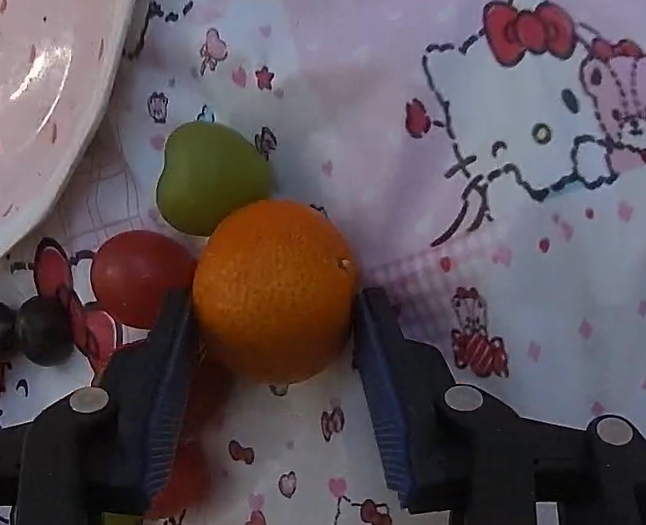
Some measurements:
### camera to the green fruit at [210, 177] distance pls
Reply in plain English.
I'd say 12.7 centimetres.

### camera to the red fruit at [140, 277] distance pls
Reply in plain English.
I'd say 13.6 centimetres.

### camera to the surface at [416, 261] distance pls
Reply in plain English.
I'd say 12.3 centimetres.

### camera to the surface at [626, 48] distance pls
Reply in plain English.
I'd say 9.9 centimetres.

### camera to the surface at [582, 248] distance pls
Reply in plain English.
I'd say 10.5 centimetres.

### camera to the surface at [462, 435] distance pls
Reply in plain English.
I'd say 7.7 centimetres.

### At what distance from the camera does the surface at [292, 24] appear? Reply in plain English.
Looks like 13.3 centimetres.

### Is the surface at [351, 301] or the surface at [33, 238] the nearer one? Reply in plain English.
Pretty sure it's the surface at [351, 301].

